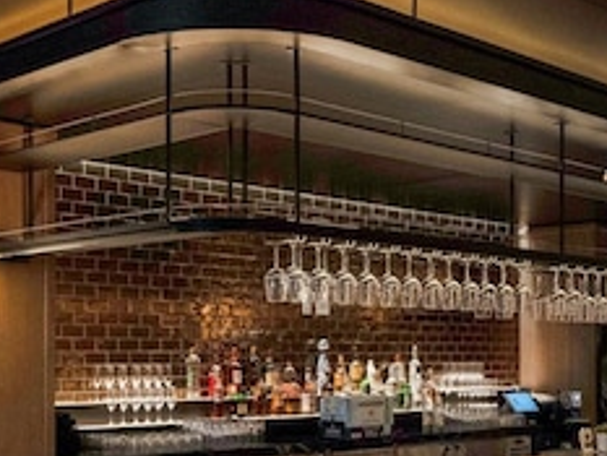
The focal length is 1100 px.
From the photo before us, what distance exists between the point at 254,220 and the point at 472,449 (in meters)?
4.31

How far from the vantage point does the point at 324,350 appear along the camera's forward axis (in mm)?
7886

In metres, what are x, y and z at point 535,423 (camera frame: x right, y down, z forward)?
(1.90, 1.60, 8.85)

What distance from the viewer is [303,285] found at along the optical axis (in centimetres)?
451

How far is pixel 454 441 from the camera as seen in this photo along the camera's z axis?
7677mm

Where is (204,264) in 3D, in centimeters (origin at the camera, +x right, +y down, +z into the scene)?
(-64, 25, 716)

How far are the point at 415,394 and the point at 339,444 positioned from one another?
5.60ft

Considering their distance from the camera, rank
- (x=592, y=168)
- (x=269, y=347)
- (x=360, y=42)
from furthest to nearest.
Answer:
(x=269, y=347)
(x=592, y=168)
(x=360, y=42)

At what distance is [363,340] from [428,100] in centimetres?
353

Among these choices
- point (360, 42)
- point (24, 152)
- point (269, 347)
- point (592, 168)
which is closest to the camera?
point (360, 42)

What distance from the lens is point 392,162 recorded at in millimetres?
6161

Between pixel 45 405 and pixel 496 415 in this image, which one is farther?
pixel 496 415

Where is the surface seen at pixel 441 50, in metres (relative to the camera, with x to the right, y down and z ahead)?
(0.56, -0.71, 4.57)

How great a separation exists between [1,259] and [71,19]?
4.68 feet

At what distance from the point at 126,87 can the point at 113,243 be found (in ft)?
2.60

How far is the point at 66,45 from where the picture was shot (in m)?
4.48

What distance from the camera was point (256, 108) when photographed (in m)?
4.26

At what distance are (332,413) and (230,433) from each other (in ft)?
2.66

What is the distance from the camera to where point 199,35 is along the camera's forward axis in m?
4.06

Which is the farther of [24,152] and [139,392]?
[139,392]

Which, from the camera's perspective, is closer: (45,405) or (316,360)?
(45,405)

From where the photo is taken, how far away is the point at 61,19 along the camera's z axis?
15.0 ft

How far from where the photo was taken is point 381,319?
27.9 ft
